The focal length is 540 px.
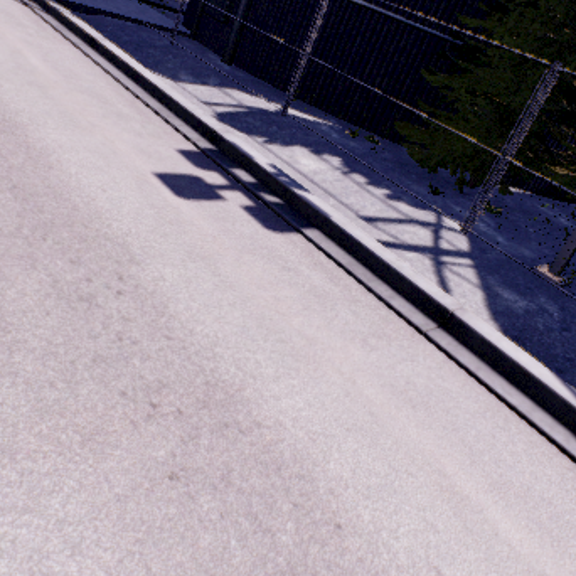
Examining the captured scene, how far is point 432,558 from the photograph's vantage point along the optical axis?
12.1 feet

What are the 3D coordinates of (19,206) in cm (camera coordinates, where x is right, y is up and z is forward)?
(-266, 83, 530)

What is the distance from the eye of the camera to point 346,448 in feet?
13.8

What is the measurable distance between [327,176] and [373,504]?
24.2 feet

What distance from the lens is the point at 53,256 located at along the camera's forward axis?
4.82 metres

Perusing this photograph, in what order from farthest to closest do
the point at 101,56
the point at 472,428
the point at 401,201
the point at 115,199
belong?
the point at 101,56 > the point at 401,201 > the point at 115,199 > the point at 472,428

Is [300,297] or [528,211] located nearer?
[300,297]

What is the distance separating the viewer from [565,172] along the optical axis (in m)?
11.7

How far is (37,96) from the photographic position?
7.98 meters

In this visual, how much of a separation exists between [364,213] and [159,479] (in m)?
6.88

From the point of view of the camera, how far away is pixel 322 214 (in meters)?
7.43

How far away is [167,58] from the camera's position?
13932 mm

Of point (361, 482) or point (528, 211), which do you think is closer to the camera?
point (361, 482)

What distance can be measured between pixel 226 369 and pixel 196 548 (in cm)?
151

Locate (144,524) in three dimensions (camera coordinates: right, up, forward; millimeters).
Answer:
(-793, -1281, 3139)

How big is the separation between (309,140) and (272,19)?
5654mm

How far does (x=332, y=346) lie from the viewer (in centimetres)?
528

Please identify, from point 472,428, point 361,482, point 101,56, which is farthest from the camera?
point 101,56

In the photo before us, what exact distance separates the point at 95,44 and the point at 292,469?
1103 cm

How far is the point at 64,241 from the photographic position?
16.7 ft

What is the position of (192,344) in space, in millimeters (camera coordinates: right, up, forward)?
(-786, -442, 4543)

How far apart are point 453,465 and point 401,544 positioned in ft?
3.42

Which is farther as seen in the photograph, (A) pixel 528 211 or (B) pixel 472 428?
(A) pixel 528 211
